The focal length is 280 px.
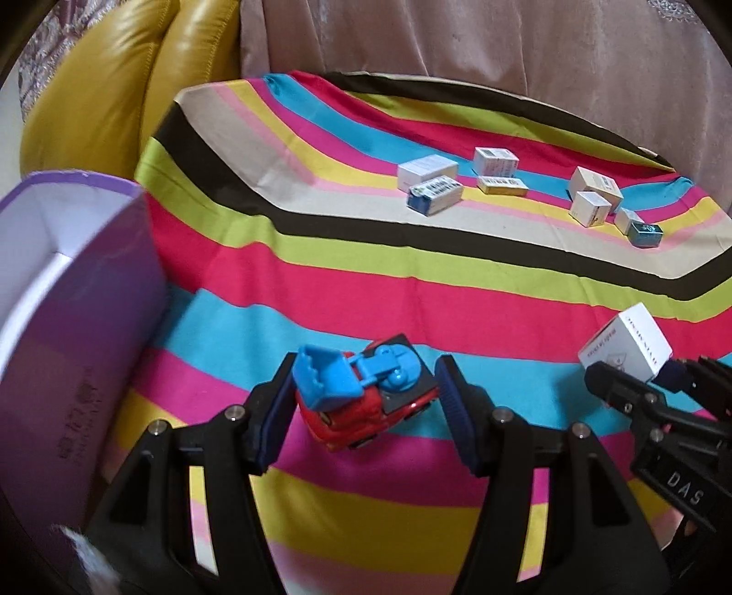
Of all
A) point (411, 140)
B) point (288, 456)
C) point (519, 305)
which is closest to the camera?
point (288, 456)

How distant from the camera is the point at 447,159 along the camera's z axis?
35.6 centimetres

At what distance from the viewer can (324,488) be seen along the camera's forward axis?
12.3cm

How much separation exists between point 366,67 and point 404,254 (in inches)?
15.05

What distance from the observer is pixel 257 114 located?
0.293 metres

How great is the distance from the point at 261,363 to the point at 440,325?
13.0 cm

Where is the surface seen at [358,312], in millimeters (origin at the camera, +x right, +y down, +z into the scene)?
(-8, 18, 212)

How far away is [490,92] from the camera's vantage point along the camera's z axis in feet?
1.206

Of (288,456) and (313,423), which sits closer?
(313,423)

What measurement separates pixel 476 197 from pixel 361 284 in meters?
0.228

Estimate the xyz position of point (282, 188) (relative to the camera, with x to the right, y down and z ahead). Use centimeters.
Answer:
(-10.8, -12.3, 32.3)

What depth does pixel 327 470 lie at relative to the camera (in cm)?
13.1

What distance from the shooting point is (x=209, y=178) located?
253 millimetres

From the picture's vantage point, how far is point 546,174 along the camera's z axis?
420 mm

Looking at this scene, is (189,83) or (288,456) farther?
(189,83)

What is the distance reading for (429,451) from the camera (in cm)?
13.9

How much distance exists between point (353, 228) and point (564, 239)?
0.264 meters
